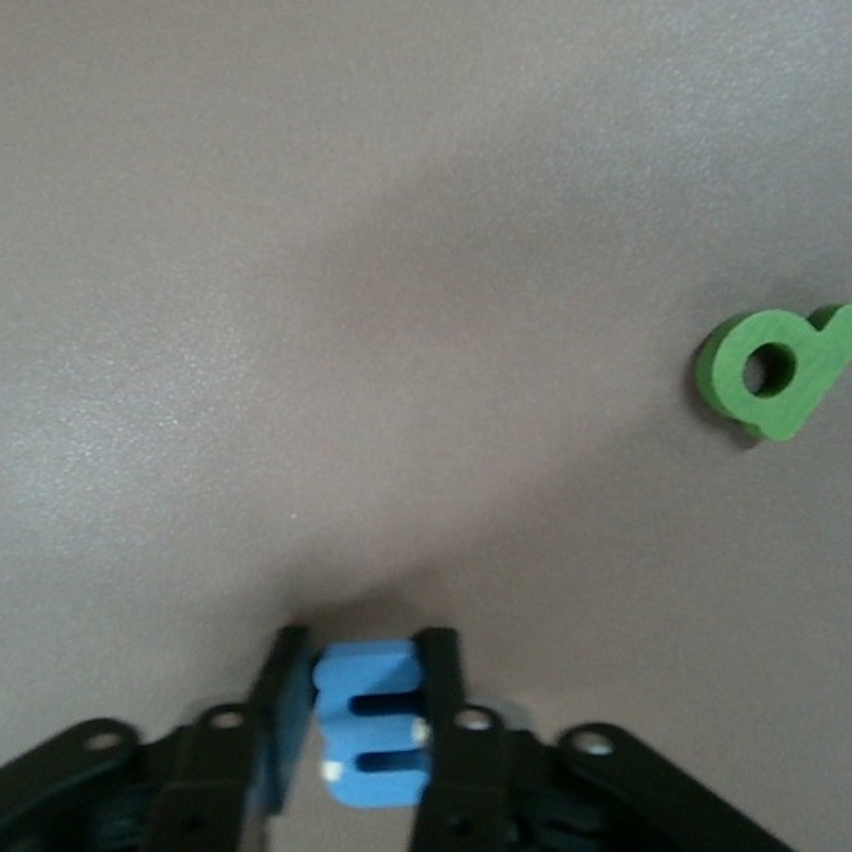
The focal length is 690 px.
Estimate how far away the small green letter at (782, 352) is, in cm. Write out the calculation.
Real size ≈ 2.4 cm
Edges: (737, 318), (829, 387)
Size in the image = √((829 − 737)² + (387 − 318)²) = 115 px
Distance = focal length × real size / size in the image = 690 × 2.4 / 115 = 14.4 cm
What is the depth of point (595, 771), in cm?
10.3
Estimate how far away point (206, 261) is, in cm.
14.4
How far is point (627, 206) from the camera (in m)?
0.142
